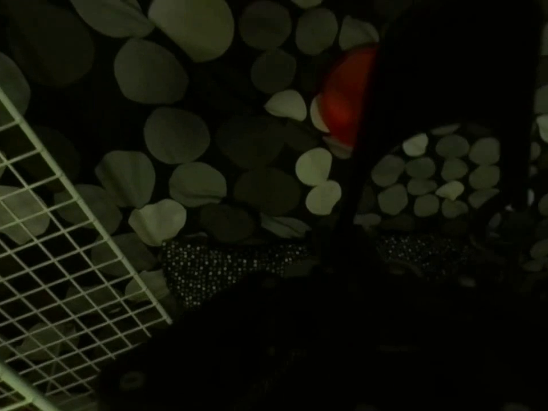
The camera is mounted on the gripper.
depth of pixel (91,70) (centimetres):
44.5
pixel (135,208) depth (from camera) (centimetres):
55.7
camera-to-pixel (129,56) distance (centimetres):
44.5
